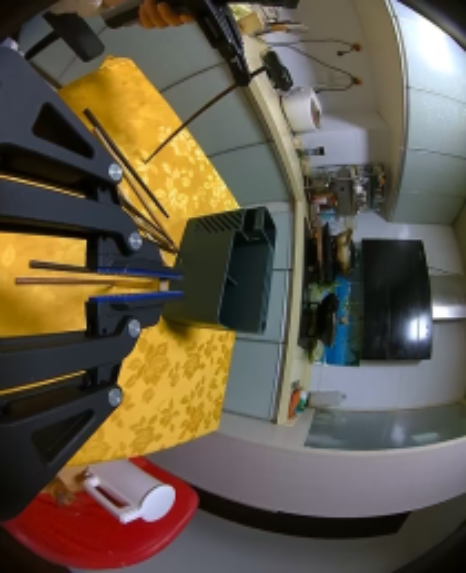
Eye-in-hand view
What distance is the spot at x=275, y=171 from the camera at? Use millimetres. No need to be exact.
approx. 1015 millimeters
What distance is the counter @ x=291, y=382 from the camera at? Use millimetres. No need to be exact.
approx. 956 millimeters
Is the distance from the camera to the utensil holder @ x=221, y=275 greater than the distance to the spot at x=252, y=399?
no
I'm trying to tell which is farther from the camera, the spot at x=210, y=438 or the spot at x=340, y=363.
the spot at x=340, y=363
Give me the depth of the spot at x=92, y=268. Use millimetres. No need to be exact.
approx. 64 millimeters
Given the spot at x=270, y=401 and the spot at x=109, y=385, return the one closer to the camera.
the spot at x=109, y=385
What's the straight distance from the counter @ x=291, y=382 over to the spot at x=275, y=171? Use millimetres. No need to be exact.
approx. 1054 millimeters
